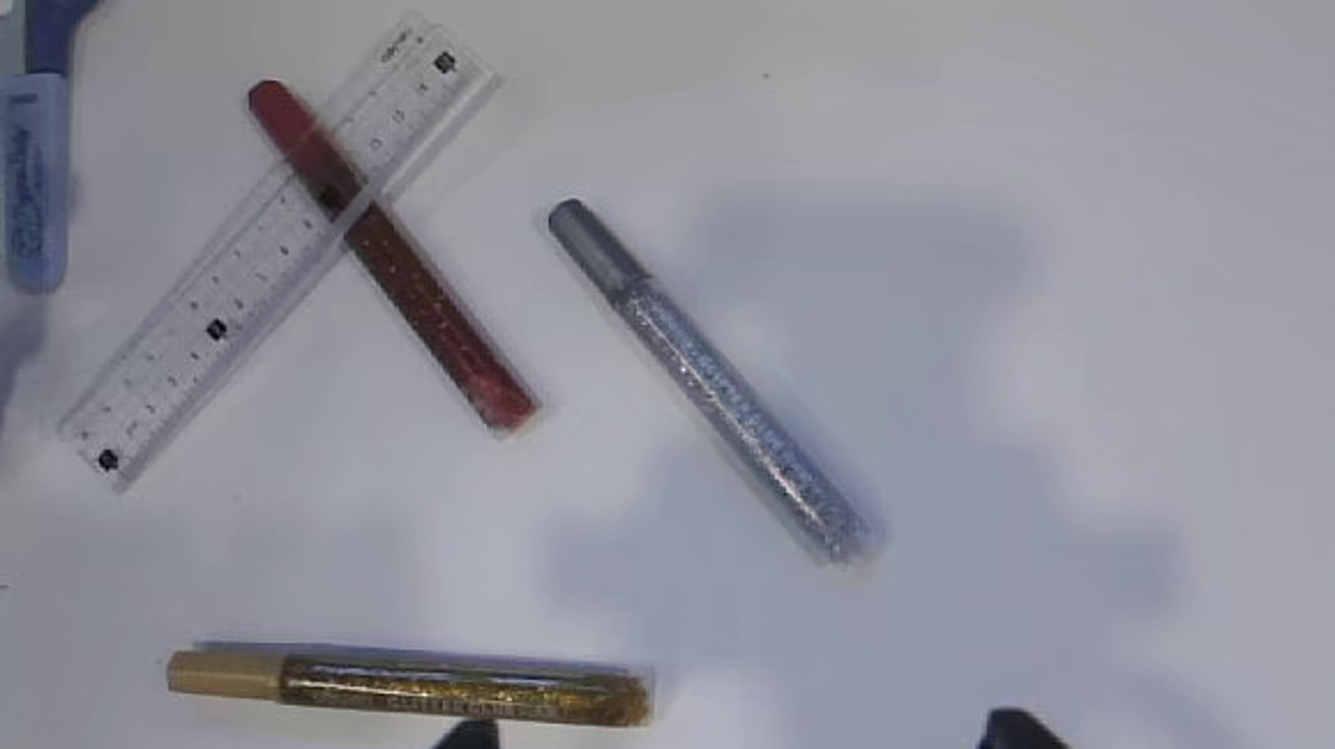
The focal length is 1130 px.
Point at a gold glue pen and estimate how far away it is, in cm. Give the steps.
Location: (418, 683)
Edges: (169, 665), (650, 699)
Size in the image = √((650 - 169)² + (699 - 665)²) = 482 px
True size ≈ 13.0 cm
Depth = focal length × true size / size in the image = 1130 × 13.0 / 482 = 30.5 cm
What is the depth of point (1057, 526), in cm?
30.2
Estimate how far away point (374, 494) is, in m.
0.32
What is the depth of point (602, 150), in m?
0.33
